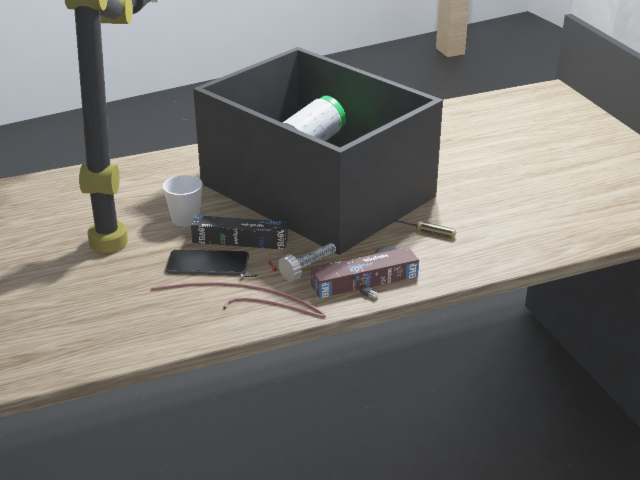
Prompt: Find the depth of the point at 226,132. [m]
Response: It's about 1.98 m away.

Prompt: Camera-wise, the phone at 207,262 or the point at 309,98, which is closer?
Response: The phone at 207,262.

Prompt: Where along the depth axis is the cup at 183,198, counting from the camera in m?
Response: The camera is 1.93 m from the cup at 183,198.

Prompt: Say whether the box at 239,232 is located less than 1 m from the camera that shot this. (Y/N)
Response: N

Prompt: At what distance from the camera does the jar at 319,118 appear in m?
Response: Estimated at 2.00 m.

